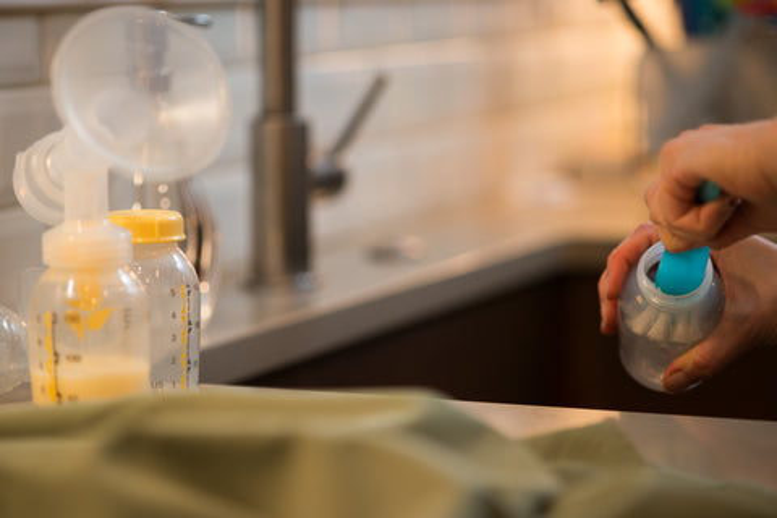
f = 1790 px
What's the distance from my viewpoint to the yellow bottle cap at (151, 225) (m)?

Approximately 0.964 metres.

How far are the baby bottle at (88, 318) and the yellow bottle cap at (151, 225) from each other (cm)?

Approximately 8.6 centimetres.

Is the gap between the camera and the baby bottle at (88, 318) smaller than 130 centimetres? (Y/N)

Y.

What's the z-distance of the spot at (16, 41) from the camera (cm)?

Approximately 128.6 centimetres.

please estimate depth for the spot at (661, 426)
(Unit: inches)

Approximately 36.8 inches.

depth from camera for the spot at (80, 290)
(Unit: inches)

Approximately 35.3 inches.

